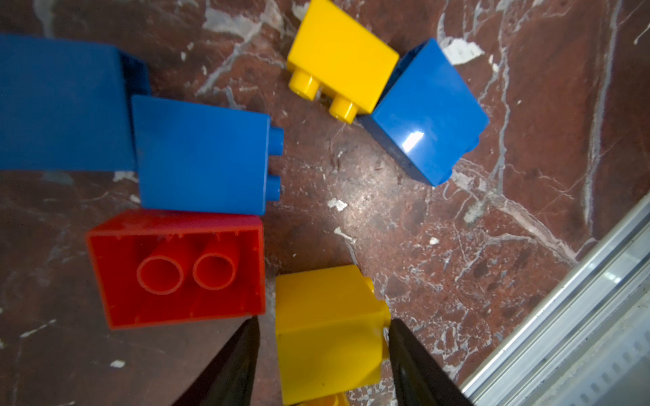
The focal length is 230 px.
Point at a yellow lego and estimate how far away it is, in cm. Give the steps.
Pixel: (341, 61)
Opposite edges: (296, 37), (383, 90)
Apparent span = sqrt((383 - 296)^2 + (90 - 37)^2) = 102 px
True span: about 3.1 cm
Depth = focal length * true span / apparent span = 230 * 3.1 / 102 = 7.0 cm
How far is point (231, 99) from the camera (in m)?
0.083
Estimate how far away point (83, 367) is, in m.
0.098
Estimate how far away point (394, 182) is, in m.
0.104
